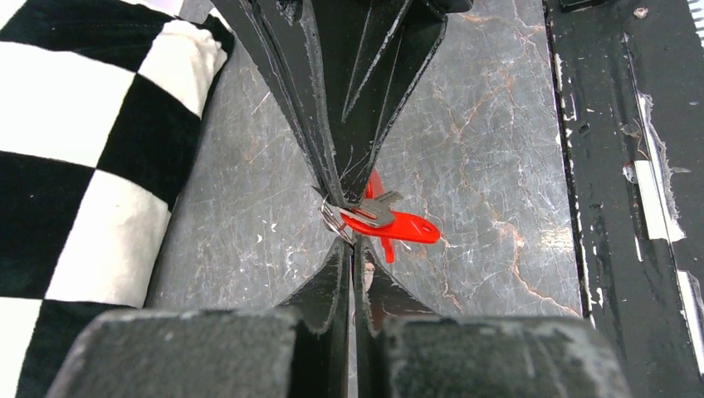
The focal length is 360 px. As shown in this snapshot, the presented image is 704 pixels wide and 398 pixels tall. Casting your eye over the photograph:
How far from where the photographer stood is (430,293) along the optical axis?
34.5cm

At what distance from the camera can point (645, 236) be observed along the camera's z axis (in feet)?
0.94

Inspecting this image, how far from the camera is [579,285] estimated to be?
11.66 inches

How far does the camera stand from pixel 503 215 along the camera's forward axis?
0.34 meters

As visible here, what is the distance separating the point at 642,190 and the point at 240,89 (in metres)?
0.55

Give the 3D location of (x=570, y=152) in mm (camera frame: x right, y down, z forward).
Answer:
(200, -45, 334)

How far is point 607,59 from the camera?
1.145 feet

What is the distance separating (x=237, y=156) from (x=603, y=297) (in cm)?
47.6

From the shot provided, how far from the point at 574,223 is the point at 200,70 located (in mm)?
563

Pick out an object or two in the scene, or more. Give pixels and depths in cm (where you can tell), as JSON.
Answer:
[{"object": "silver key", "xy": [378, 207], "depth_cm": 15.6}, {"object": "red plastic tag", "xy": [400, 226], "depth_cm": 15.4}, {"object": "small silver keyring", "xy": [334, 219]}]

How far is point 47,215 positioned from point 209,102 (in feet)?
1.00

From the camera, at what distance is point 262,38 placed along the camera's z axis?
106 mm

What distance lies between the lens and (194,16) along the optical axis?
758mm

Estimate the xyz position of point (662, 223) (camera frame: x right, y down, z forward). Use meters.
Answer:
(0.244, 0.019, 0.284)

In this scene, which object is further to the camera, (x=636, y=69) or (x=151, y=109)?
(x=151, y=109)

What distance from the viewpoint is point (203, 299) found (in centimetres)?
46.8

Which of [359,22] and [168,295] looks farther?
[168,295]

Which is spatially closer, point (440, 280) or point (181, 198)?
point (440, 280)
